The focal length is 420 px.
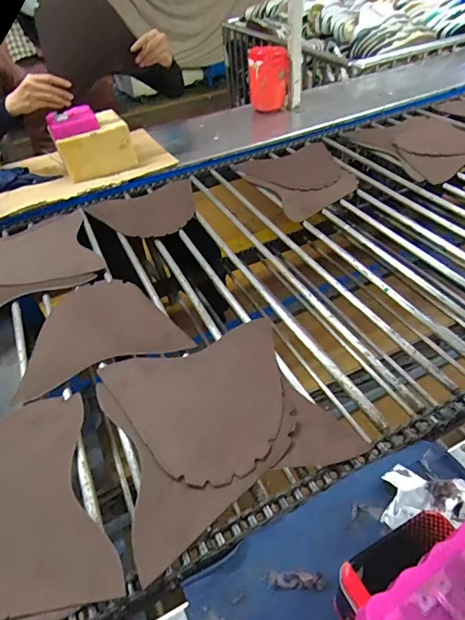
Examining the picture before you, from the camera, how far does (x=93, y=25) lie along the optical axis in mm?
924

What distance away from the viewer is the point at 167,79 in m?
1.249

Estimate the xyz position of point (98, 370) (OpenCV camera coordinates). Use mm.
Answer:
(-195, 87, 605)

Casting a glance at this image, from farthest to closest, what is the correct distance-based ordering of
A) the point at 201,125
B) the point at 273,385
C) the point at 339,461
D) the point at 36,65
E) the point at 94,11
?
the point at 201,125, the point at 36,65, the point at 94,11, the point at 273,385, the point at 339,461

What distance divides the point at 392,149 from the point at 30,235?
884mm

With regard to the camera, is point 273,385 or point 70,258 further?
point 70,258

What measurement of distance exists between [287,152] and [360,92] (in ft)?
1.888

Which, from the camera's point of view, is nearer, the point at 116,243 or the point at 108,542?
the point at 108,542

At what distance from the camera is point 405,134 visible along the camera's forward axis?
108.1cm

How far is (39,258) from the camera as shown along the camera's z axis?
821 millimetres

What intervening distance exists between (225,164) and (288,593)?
37.80 inches

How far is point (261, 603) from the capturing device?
0.364 m

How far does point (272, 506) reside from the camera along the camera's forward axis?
1.481 ft

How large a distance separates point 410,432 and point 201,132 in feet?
3.628

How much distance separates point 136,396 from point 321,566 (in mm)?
302

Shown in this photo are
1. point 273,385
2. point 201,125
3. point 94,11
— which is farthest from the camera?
point 201,125

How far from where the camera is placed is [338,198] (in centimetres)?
90.1

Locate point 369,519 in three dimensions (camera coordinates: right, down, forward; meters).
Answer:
(0.133, 0.204, 0.405)

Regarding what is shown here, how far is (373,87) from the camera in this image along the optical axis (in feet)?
4.876

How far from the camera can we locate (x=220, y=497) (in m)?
0.456

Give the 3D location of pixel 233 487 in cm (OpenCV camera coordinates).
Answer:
(0.1, 19.6, 46.1)

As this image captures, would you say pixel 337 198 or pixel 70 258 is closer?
pixel 70 258

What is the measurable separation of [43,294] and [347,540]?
0.625 m
